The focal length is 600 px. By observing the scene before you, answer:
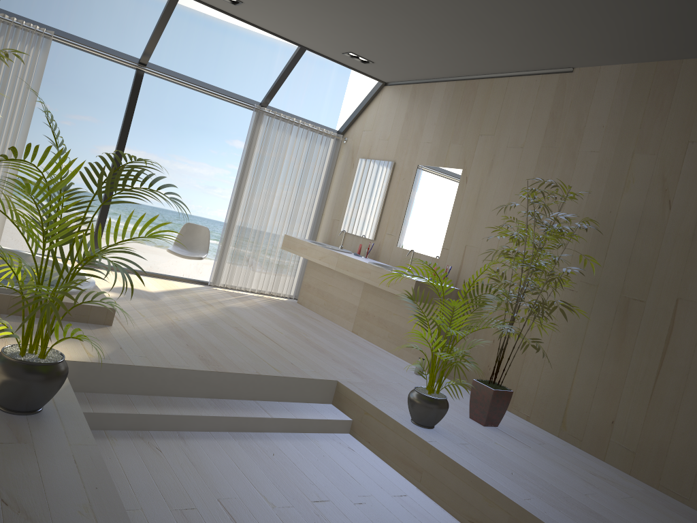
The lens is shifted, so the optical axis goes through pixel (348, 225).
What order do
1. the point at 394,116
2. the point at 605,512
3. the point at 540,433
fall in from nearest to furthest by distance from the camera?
the point at 605,512 < the point at 540,433 < the point at 394,116

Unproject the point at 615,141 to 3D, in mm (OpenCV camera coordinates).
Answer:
(1950, -608, 4397)

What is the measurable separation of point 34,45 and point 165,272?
11632mm

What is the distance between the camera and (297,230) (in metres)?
7.19

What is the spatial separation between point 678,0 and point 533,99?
1803 millimetres

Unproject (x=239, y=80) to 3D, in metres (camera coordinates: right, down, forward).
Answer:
(-3.03, -4.02, 16.70)

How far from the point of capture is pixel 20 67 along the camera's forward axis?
5.41 metres

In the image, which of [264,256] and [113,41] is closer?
[264,256]

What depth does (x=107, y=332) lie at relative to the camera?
3.96 m

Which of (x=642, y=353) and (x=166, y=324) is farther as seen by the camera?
(x=166, y=324)

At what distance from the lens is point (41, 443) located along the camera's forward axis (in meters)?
2.28

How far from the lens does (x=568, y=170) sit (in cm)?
468

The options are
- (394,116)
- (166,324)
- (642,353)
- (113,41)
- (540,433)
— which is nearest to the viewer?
(642,353)

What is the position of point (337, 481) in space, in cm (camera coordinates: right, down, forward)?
(-6, 138, 326)

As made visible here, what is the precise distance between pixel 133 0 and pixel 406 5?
13183 millimetres

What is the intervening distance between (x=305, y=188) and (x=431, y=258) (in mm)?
2118

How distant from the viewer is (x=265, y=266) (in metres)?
7.04

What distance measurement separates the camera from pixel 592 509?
3.08 m

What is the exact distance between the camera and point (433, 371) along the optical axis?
370cm

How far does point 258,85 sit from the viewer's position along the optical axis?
16.9 metres

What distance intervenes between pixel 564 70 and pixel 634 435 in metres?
2.81

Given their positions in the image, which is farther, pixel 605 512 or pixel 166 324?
pixel 166 324

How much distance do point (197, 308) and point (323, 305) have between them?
1715 millimetres
